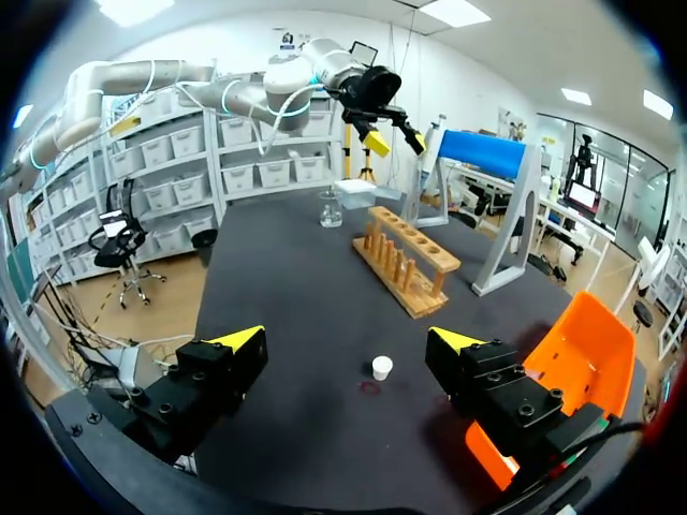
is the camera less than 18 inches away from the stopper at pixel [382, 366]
Yes.

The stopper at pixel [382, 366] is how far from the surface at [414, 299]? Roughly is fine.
5 inches.

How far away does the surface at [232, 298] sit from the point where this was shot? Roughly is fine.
14 inches.

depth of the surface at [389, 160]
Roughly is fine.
105 inches.

